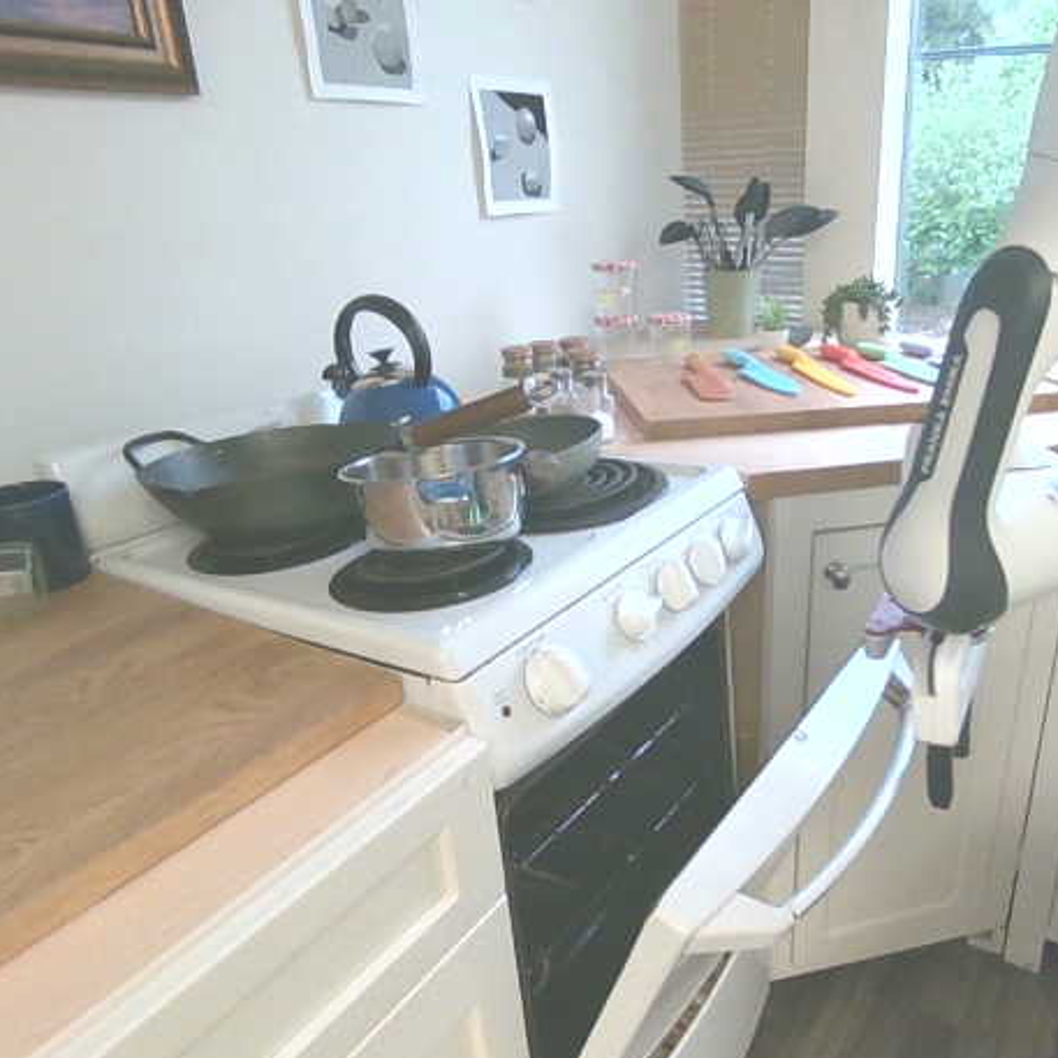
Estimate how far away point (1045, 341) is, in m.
0.542
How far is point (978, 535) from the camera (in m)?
0.590
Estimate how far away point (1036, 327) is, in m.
0.537
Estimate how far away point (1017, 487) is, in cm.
63.4
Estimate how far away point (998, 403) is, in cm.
56.0
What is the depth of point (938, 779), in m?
0.795
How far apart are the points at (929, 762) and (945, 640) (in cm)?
12.2
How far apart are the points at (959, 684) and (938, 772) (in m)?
0.094
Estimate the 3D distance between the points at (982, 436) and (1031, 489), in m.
0.088
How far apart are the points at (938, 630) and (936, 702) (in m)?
0.056
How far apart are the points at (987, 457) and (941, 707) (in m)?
0.233
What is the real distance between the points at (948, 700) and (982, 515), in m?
0.191
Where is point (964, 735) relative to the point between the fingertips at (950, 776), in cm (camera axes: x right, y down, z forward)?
2.1, -3.4, 2.2
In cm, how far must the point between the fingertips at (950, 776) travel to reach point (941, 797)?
5.1
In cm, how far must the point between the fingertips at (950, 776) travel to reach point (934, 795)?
5.1
